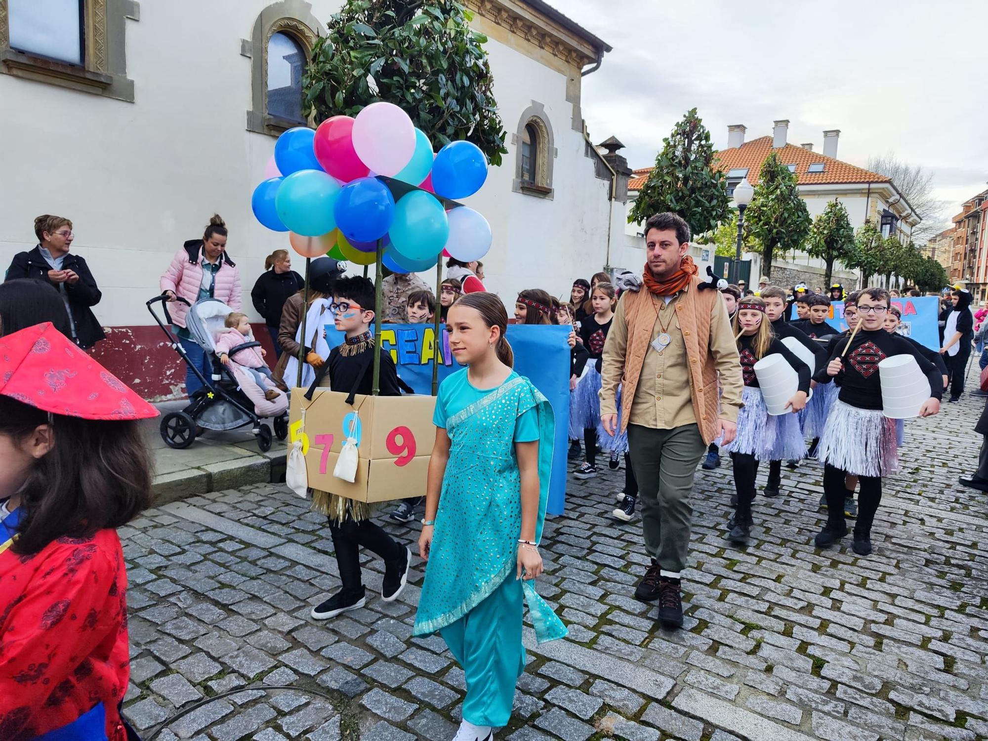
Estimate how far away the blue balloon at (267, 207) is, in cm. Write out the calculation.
Edges: (271, 178), (277, 231)
Real size ≈ 34.2 cm
Size in the image = √((277 - 271)² + (231 - 178)²) = 53 px
Focal length ≈ 650 px
Depth = focal length · real size / size in the image = 650 · 34.2 / 53 = 419.4 cm
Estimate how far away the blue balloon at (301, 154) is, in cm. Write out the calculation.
Edges: (291, 128), (300, 170)
Real size ≈ 26.3 cm
Size in the image = √((300 - 291)² + (170 - 128)²) = 43 px
Depth = focal length · real size / size in the image = 650 · 26.3 / 43 = 397.6 cm
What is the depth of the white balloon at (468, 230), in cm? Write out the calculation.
Edges: (467, 206), (467, 262)
Real size ≈ 36.0 cm
Size in the image = 262 - 206 = 56 px
Depth = focal length · real size / size in the image = 650 · 36.0 / 56 = 417.9 cm
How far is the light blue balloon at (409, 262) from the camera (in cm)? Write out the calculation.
Edges: (385, 249), (435, 264)
Real size ≈ 34.3 cm
Size in the image = √((435 - 385)² + (264 - 249)²) = 52 px
Depth = focal length · real size / size in the image = 650 · 34.3 / 52 = 428.7 cm
